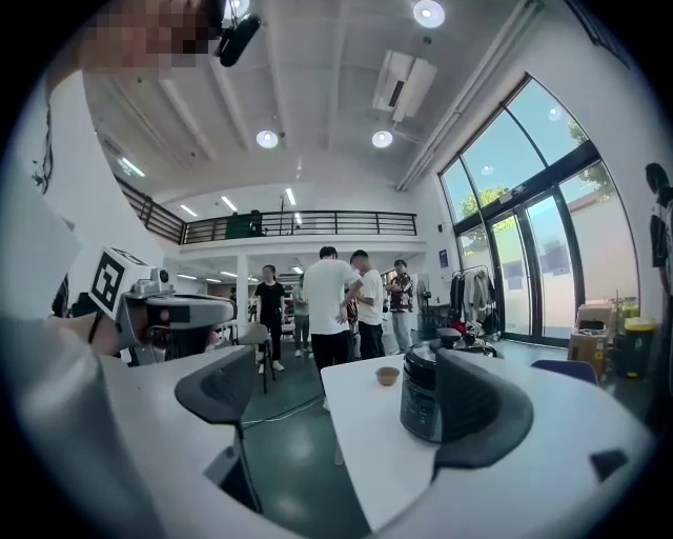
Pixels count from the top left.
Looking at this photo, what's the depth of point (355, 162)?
~510.6 cm

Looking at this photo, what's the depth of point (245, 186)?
~482.7 cm

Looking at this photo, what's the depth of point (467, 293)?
~284.7 cm

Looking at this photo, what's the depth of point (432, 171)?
~397.9 cm

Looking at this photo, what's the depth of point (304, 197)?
~582.4 cm

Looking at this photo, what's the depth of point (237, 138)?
~398.9 cm

